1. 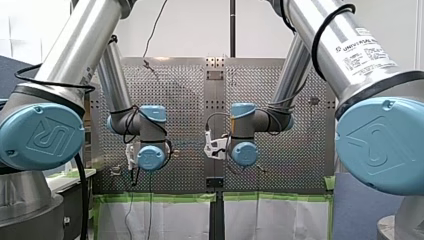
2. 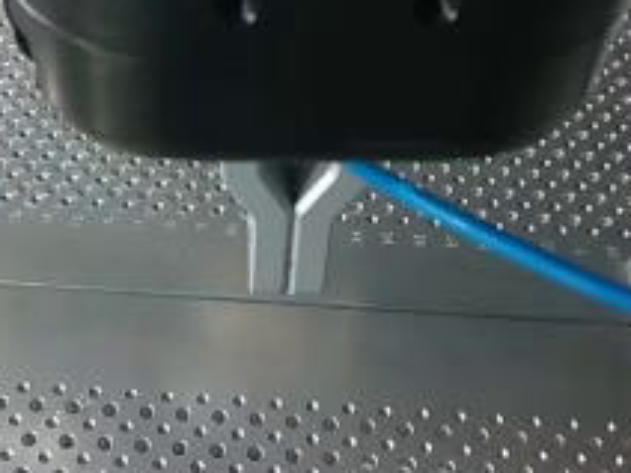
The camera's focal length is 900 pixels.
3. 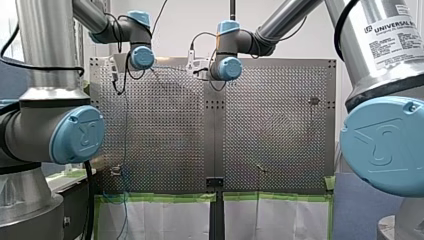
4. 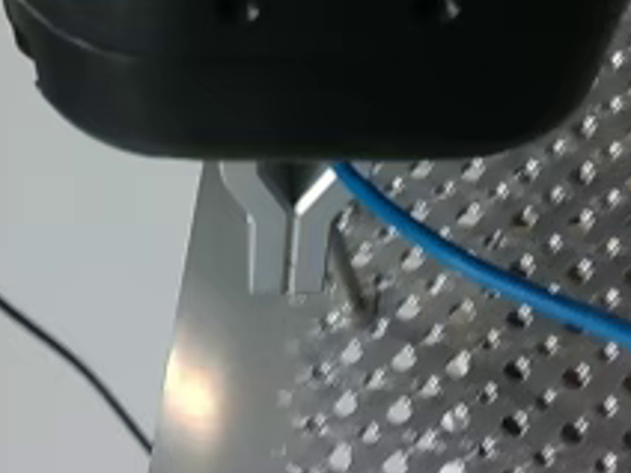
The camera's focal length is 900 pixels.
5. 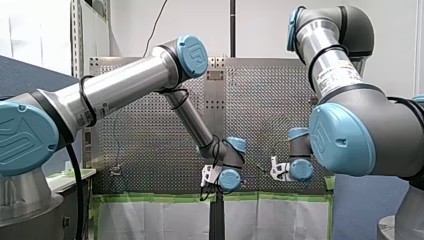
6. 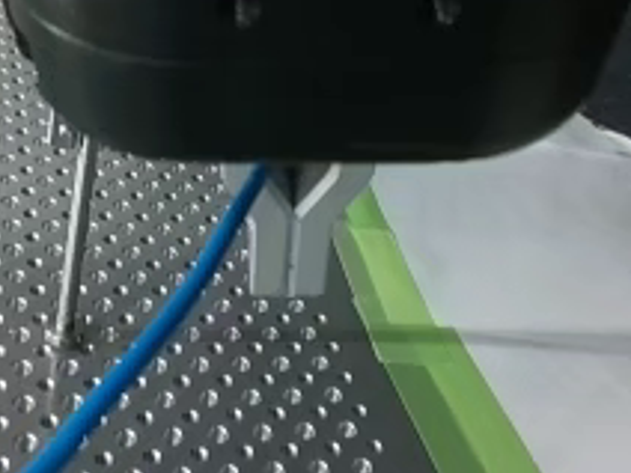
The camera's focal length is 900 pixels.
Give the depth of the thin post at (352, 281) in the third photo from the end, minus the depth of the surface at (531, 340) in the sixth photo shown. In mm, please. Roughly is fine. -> -170
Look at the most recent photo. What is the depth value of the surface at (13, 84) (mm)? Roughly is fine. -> 560
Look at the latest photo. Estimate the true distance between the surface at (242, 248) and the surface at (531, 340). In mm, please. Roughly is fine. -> 161
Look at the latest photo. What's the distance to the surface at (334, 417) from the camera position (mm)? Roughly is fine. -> 409
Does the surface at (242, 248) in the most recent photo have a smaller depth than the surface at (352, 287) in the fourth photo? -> no
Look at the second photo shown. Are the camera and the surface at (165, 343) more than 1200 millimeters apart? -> no
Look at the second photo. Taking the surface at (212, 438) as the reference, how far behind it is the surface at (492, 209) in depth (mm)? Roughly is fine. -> 127
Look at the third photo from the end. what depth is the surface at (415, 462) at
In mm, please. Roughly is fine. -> 334
